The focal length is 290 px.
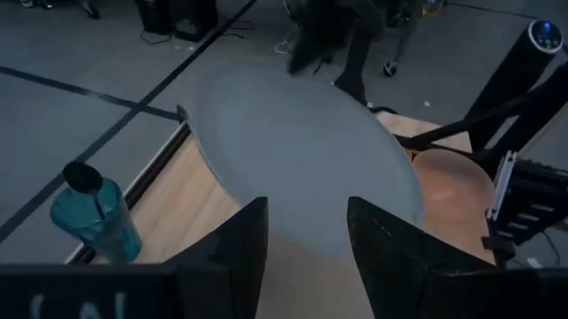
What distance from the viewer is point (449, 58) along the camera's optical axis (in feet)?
9.89

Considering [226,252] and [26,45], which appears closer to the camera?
[226,252]

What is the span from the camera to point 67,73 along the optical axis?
2410 millimetres

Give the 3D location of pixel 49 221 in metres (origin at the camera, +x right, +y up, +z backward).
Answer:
(-1.250, -0.311, -1.501)

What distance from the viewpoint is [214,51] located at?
2824 mm

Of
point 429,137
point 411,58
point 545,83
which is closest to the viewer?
point 545,83

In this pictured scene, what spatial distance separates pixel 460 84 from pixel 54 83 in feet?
11.59

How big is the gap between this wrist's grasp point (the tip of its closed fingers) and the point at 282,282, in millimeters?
433

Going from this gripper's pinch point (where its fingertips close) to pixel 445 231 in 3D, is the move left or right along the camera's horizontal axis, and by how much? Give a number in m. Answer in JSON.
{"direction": "right", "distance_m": 0.325}

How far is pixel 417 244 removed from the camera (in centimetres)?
6.9

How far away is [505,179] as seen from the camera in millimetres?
625

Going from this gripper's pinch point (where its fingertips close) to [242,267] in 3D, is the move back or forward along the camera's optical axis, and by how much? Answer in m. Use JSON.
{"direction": "back", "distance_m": 0.044}

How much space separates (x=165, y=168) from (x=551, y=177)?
3.034 feet

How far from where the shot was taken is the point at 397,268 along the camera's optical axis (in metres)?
0.07

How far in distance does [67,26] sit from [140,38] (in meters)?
0.80

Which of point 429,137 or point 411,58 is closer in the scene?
point 429,137

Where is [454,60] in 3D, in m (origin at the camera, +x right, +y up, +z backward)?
(1.765, 1.064, -2.979)

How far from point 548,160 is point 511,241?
1.75 meters

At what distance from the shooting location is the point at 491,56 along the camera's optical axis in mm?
3121

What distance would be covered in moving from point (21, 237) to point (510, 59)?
2.32 m

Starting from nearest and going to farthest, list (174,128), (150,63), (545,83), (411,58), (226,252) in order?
(226,252), (545,83), (174,128), (150,63), (411,58)

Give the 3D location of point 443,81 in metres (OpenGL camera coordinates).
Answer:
(1.483, 0.767, -2.689)

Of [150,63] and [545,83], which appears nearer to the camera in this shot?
[545,83]

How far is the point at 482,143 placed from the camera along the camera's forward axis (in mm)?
708

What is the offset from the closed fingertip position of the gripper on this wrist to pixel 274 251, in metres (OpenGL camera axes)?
(-0.031, -0.147, -0.426)

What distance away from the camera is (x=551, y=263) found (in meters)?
1.47

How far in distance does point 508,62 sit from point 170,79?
90.79 inches
